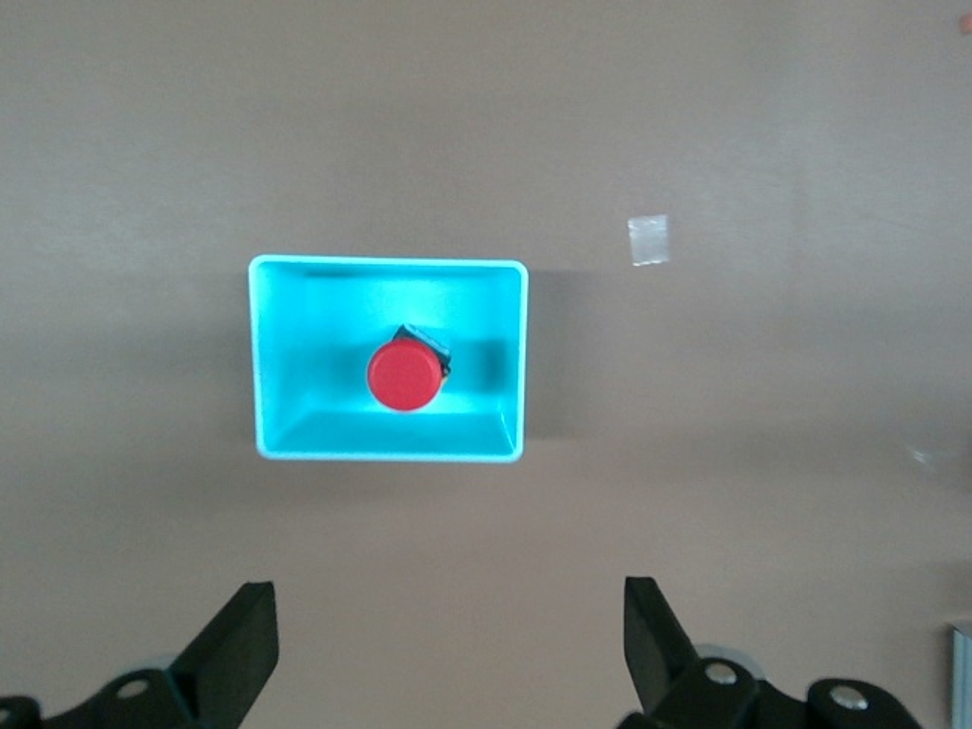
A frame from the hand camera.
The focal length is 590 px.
<question>How should I move — left/right, up/down — so the gripper aims at the red button at pixel (403,368)? Reply in plain English.</question>
<answer>Just 3.5 cm left and 5.1 cm up.</answer>
<question>In gripper-forward terms, how far away is the red button at pixel (403,368) from the tips? Reply in plain English.</question>
<answer>14.3 cm in the pointing direction.</answer>
